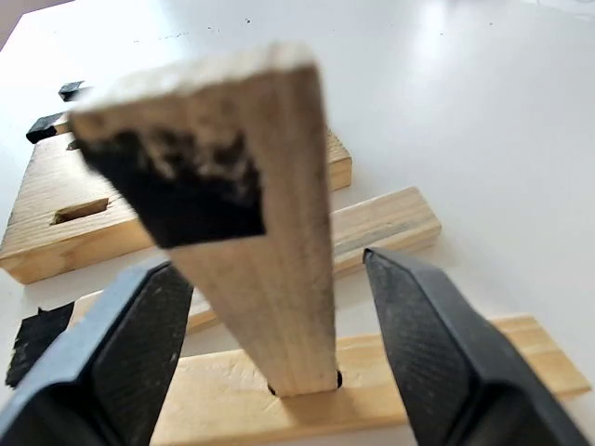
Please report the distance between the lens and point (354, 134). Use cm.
About 24.9cm.
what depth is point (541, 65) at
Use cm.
Close to 28.7cm.
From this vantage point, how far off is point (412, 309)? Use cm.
Point (412, 309) sits about 6.8cm away.
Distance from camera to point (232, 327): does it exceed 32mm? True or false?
True
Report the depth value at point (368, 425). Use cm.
Estimated at 11.2cm.
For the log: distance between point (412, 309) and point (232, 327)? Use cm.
Roughly 4.4cm in a straight line.
